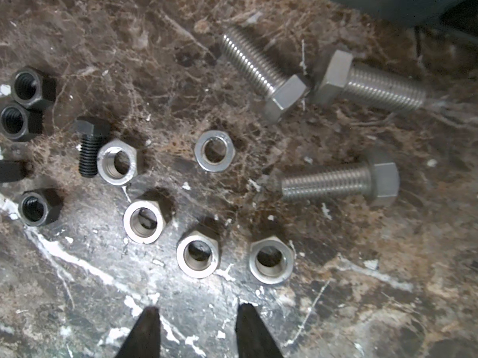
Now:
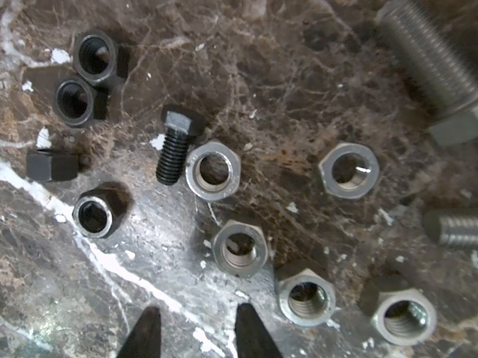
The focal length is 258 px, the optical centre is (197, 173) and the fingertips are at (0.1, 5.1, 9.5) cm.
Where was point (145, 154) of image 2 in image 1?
[74, 157]
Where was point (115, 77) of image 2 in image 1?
[44, 100]
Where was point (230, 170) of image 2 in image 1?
[131, 160]
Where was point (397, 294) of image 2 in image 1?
[261, 243]
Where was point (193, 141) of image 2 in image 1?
[104, 142]
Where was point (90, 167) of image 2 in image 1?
[33, 172]
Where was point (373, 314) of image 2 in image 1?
[249, 263]
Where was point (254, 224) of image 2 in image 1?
[153, 201]
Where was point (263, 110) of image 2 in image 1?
[155, 114]
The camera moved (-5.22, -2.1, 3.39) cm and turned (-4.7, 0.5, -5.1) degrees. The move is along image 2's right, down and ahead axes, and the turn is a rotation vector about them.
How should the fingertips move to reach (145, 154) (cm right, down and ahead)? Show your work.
Match in image 1: (74, 157)
Lens distortion: small
Corrected for the turn = (74, 157) rotated by (4.7, -0.5, 5.1) degrees = (73, 124)
Shift in x = 73 - 145 = -72 px
Pixels from centre = 73 - 197 = -124 px
Depth = (focal length * move right - pixels from centre * move ahead) / shift = (258 * (-5.22) - (-124) * 3.39) / (-72) = (-1346.76 - (-420.36)) / (-72) = -926.4 / (-72) = 12.9 cm
Right of the camera = (x - centre x) * depth / focal length = (145 - 197) * 12.9 / 258 = -2.6 cm
Down from the camera = (y - centre y) * depth / focal length = (154 - 173) * 12.9 / 258 = -0.9 cm
Offset = (right, down, depth) - fingertips = (-2.6, -0.9, 12.9) - (0.1, 5.1, 9.5) = (-2.7, -6.0, 3.4) cm
Between the fingers? no
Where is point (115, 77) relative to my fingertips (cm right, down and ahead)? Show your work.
Match in image 1: (44, 100)
Lens distortion: small
Corrected for the turn = (44, 100) rotated by (4.7, -0.5, 5.1) degrees = (45, 62)
Shift in x = 45 - 115 = -70 px
Pixels from centre = 45 - 197 = -152 px
Depth = (focal length * move right - pixels from centre * move ahead) / shift = (258 * (-5.22) - (-152) * 3.39) / (-70) = (-1346.76 - (-515.28)) / (-70) = -831.48 / (-70) = 11.9 cm
Right of the camera ≈ -3.8 cm
Down from the camera ≈ -4.1 cm
Offset = (right, down, depth) - fingertips = (-3.8, -4.1, 11.9) - (0.1, 5.1, 9.5) = (-3.9, -9.2, 2.4) cm
Between the fingers? no
